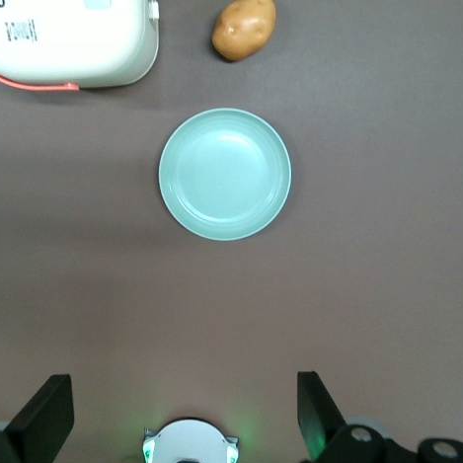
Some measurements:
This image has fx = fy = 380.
To point right at the cooker located at x=60, y=44, I need to shift 14.4 centimeters left and 21.6 centimeters up.
The fingertips would come level with the cooker located at x=60, y=44 after a forward move of 25.1 centimeters.
